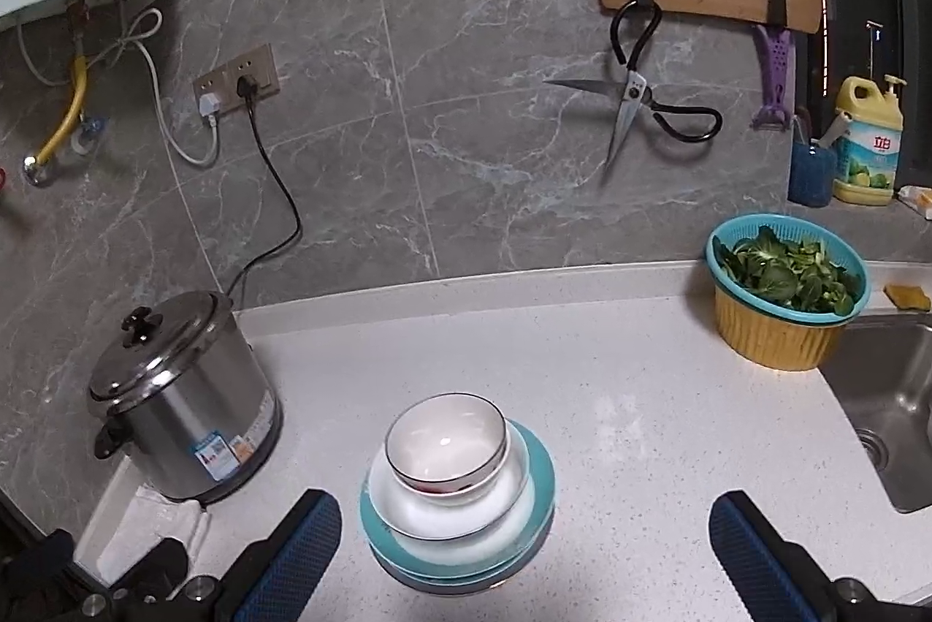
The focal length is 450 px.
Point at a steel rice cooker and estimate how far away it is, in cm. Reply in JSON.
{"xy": [179, 391], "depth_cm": 40.3}
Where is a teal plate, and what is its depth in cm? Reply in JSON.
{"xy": [386, 547], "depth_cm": 39.1}
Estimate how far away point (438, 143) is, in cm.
57.7
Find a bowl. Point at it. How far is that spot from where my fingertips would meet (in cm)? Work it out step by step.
Where the fingertips would meet: pixel (528, 487), depth ≈ 12.9 cm
Bowl: pixel (447, 444), depth ≈ 42.1 cm
Forward = object depth − fingertip depth = 42.1 − 12.9 = 29.2 cm
Right of the fingertips ≈ -7.5 cm
Down from the fingertips ≈ 4.1 cm
Straight-line distance = √(forward² + right² + down²) = √(29.2² + (-7.5)² + 4.1²) = 30.4 cm
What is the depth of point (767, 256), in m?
0.51
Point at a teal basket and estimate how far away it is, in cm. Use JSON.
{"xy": [792, 229], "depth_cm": 61.4}
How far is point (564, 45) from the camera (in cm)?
48.4
